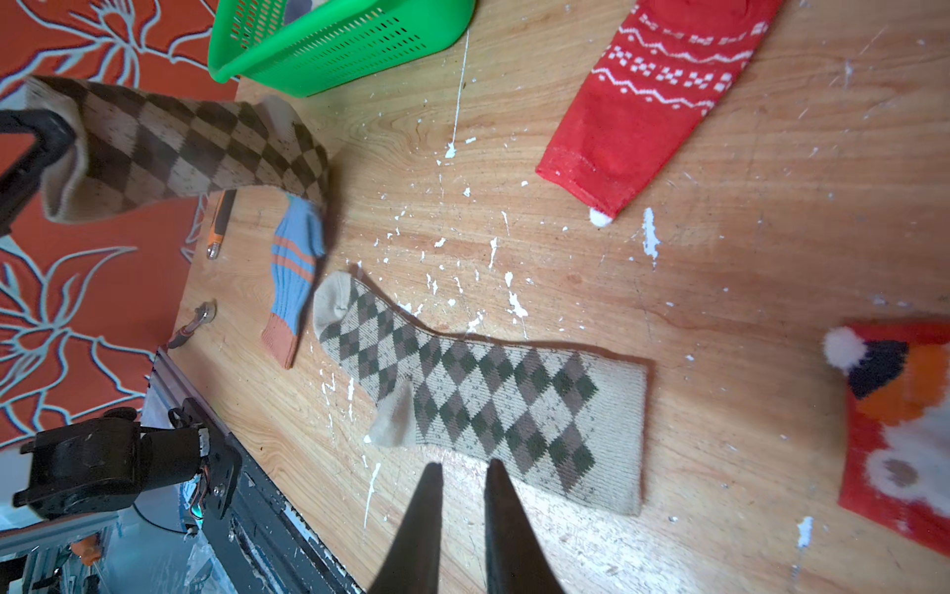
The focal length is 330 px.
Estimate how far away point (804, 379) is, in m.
0.148
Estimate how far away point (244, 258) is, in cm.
48.8
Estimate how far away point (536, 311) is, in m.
0.225
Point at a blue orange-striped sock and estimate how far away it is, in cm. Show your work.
Pixel: (298, 236)
Endpoints: (268, 350), (311, 202)
Span in pixels = sqrt((311 - 268)^2 + (350 - 202)^2) = 154 px
Physical span: about 17.9 cm
Distance from the camera = focal length * physical span / span in pixels = 330 * 17.9 / 154 = 38.4 cm
